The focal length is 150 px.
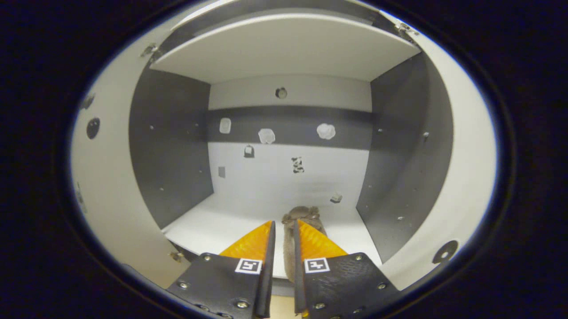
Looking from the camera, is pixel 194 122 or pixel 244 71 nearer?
pixel 244 71

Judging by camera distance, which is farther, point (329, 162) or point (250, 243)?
point (329, 162)

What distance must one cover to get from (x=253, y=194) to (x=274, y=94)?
0.348m

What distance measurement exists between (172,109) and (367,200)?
0.567 meters

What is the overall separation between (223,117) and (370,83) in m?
0.450

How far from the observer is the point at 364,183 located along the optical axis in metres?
0.360

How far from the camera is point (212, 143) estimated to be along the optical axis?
16.05 inches

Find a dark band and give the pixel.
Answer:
(350, 128)

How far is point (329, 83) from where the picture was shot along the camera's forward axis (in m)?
0.315

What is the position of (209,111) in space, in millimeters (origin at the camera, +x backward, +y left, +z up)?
(-380, 239, 185)

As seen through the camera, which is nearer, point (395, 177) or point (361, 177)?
point (395, 177)

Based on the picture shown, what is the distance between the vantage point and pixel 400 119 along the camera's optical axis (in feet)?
0.634

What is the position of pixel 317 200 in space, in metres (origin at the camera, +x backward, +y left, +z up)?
(-0.410, -0.098, -0.128)

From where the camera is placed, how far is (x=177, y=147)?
28.1cm

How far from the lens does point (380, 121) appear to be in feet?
0.898

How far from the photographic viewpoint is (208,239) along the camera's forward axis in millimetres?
243

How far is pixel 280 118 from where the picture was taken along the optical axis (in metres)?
0.361

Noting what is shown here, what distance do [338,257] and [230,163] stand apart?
0.410 m
